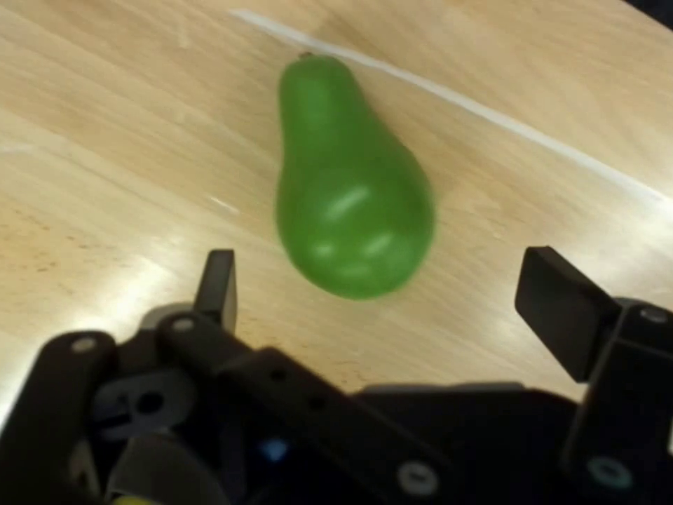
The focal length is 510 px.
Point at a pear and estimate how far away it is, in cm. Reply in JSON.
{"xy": [353, 203], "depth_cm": 17.7}
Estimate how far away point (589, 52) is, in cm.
20.5
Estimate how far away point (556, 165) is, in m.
0.22
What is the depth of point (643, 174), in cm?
21.8
